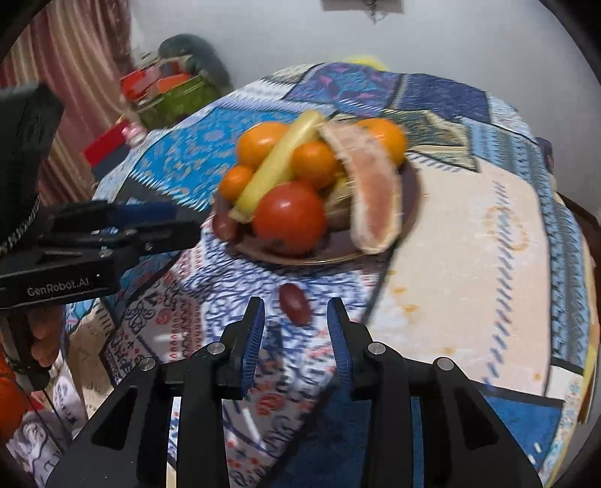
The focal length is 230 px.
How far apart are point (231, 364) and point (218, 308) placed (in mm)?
90

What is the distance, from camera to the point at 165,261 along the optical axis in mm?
196

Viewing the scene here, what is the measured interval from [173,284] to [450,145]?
1.216 ft

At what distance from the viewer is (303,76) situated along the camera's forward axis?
1.359 feet

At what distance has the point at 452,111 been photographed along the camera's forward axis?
30.0cm

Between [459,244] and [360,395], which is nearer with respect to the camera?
[360,395]

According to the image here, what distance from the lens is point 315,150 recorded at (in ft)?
0.474

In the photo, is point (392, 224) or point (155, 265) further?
point (155, 265)

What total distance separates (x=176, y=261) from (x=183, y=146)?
0.209 metres

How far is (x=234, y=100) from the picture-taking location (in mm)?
423

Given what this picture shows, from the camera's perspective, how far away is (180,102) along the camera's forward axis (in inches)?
43.06

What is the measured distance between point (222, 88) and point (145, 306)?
1.650 m

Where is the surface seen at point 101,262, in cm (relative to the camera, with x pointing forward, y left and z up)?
(7.1, 7.8, -0.6)

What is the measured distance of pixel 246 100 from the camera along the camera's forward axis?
0.419m

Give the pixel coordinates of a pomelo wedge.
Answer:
(374, 190)

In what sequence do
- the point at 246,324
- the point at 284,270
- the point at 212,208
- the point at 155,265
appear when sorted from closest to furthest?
the point at 246,324
the point at 284,270
the point at 155,265
the point at 212,208

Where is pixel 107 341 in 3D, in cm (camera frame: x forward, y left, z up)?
(14.7, 16.9, -8.4)

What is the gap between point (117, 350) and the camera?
0.456 ft
